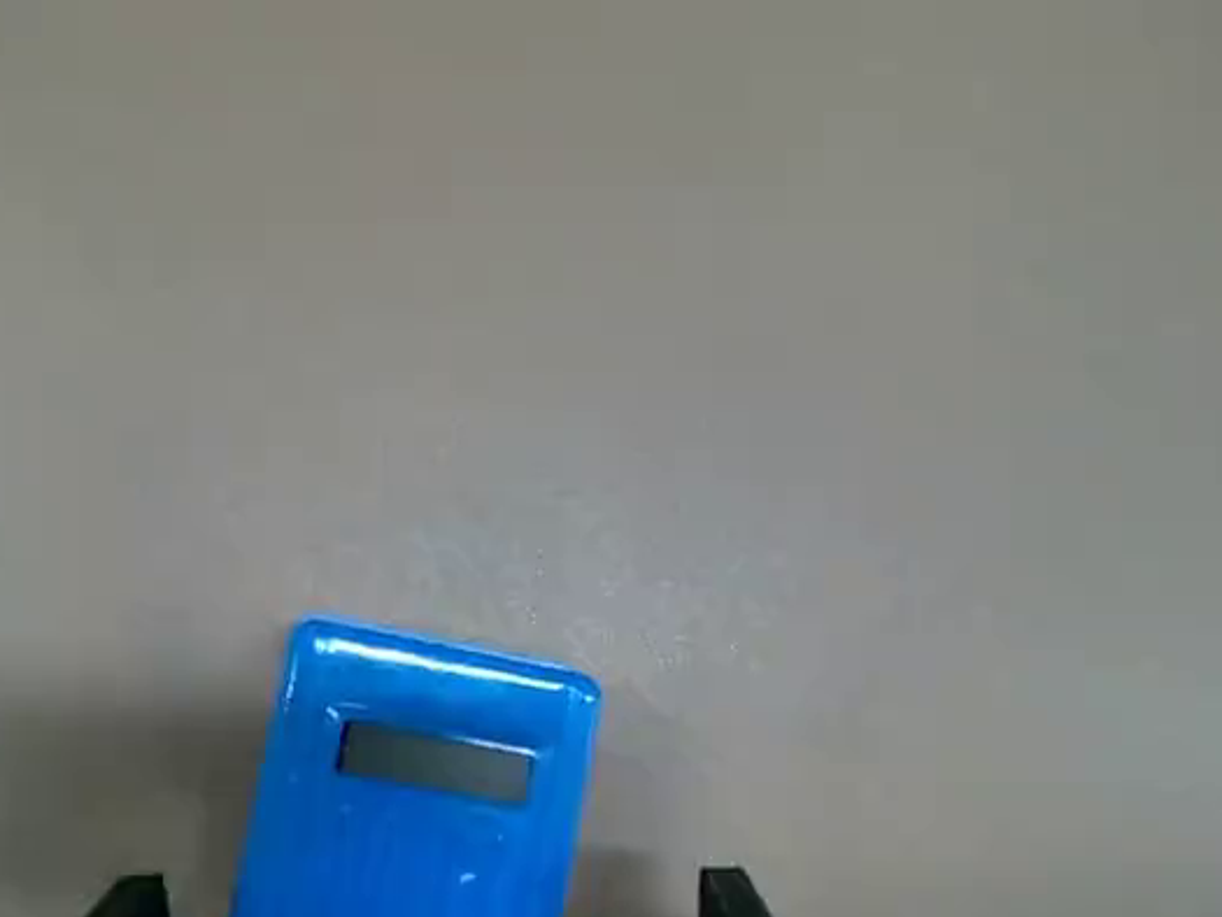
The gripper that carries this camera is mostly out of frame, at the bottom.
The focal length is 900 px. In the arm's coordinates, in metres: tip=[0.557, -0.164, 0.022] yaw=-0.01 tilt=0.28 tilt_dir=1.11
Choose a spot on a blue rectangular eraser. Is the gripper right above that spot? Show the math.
Blue rectangular eraser: pixel (410, 885)
Spot straight below the gripper: (442, 878)
Gap right in the picture: about -0.006 m
Gap up in the picture: about 0.002 m
Picture right, in the arm's axes = (cos(yaw), sin(yaw)) = (cos(-0.01), sin(-0.01)) = (1.000, -0.010)
Picture up, in the arm's axes = (-sin(yaw), cos(yaw)) = (0.010, 1.000)
Move = gap right * picture right + gap up * picture up = -0.006 * (1.000, -0.010) + 0.002 * (0.010, 1.000) = (-0.006, 0.002) m
Goal = tip + move = (0.557, -0.164) + (-0.006, 0.002) = (0.551, -0.162) m
Length of the move = sqrt((-0.006)^2 + 0.002^2) = 0.006 m
Lined up (within 0.02 m)? 0.006 < 0.02, so yes
